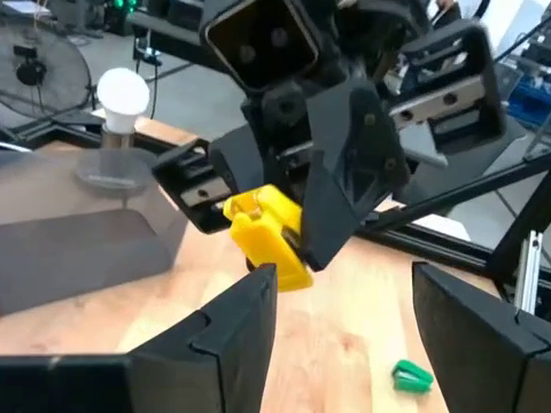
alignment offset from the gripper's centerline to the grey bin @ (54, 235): 27.6 centimetres to the left, 10.1 centimetres down
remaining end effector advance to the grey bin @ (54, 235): 25.4 centimetres
